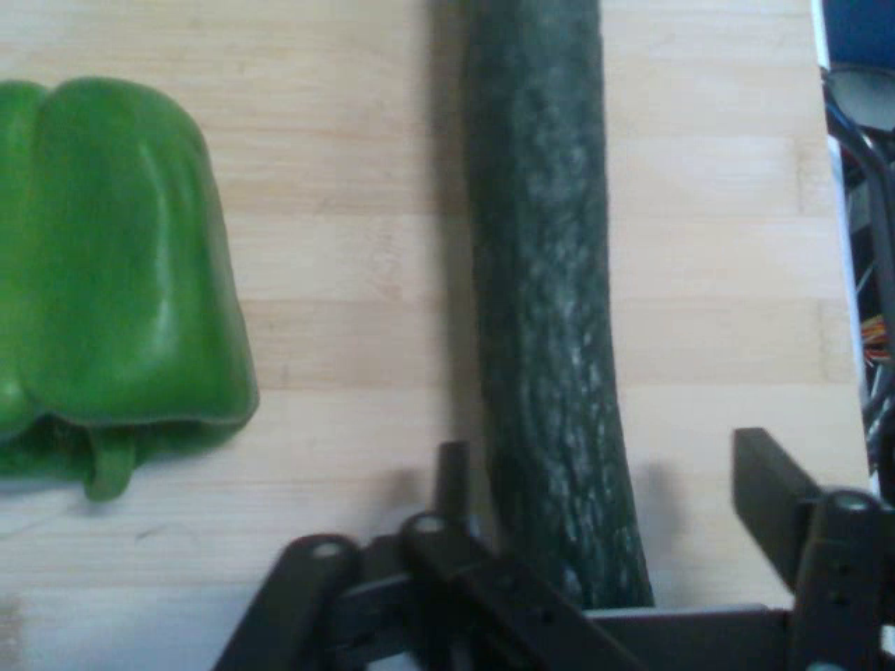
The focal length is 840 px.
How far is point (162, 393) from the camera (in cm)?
16.3
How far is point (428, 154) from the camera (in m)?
0.237
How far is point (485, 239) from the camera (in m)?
0.204
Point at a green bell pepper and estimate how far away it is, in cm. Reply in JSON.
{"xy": [113, 266], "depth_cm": 16.3}
